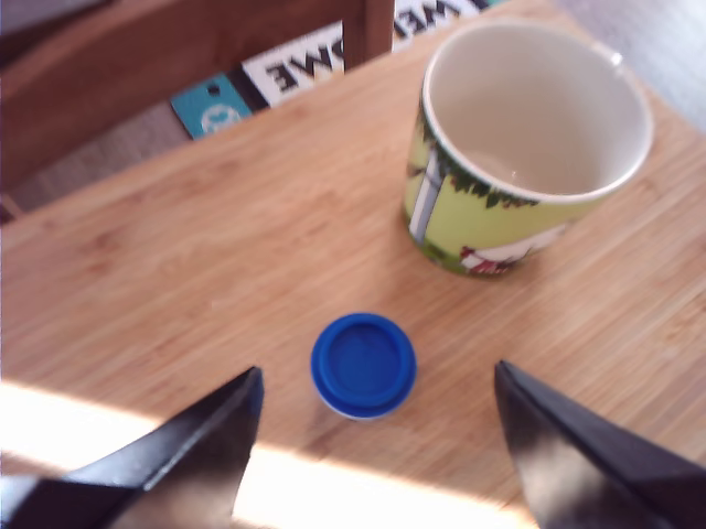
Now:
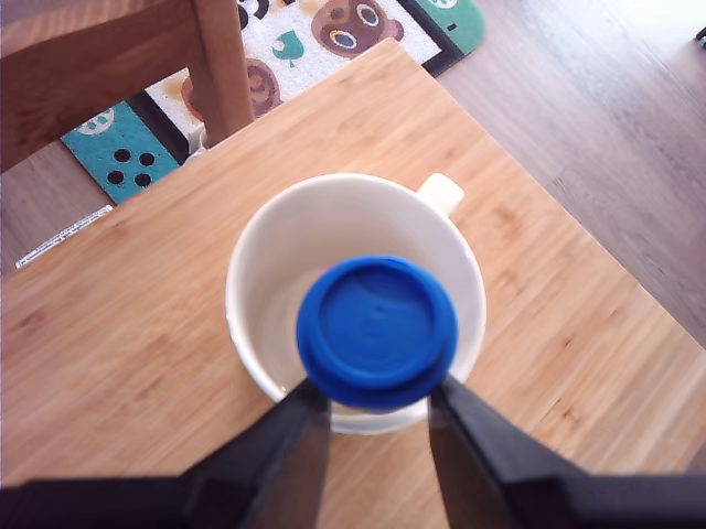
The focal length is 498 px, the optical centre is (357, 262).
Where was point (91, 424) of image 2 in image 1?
[269, 248]
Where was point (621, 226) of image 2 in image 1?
out of view
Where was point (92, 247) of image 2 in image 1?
[277, 120]
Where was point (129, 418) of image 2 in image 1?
[300, 248]
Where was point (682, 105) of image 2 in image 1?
out of view
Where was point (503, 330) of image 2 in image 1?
[642, 227]
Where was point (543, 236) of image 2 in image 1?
[682, 154]
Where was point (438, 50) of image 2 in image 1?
hidden
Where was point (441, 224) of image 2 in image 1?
[606, 60]
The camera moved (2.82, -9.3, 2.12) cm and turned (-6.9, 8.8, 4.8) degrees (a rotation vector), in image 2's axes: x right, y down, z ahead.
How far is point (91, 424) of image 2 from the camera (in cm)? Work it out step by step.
Same point in image 1: (269, 248)
Lens distortion: small
With the camera's turn undone = (269, 248) rotated by (6.9, -8.8, -4.8) degrees = (182, 197)
Shift in y = 197 − 424 = -227 px
Pixels from centre = 197 − 262 = -65 px
Depth = (focal length × move down − pixels from centre × move ahead) ÷ shift = (498 × (-9.3) − (-65) × 2.12) ÷ (-227) = (-4631.4 − (-137.8)) ÷ (-227) = -4493.6 ÷ (-227) = 19.8 cm
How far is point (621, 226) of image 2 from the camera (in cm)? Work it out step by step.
Same point in image 1: out of view, so can't triangulate
Depth ≈ 110.2 cm
